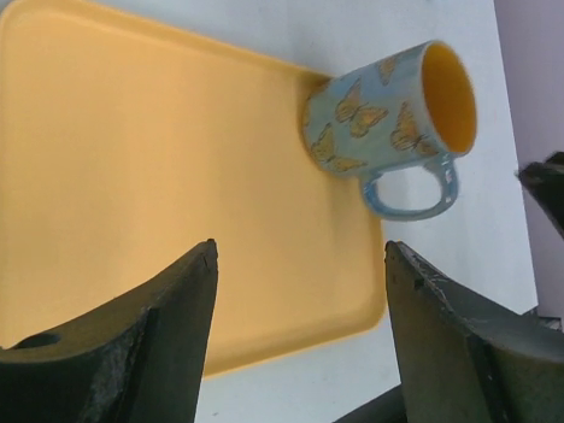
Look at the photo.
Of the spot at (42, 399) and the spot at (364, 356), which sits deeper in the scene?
the spot at (364, 356)
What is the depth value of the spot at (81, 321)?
around 90 mm
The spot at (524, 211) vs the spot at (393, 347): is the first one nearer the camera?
no
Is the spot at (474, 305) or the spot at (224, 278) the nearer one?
the spot at (474, 305)
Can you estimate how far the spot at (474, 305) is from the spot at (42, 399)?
around 74 mm
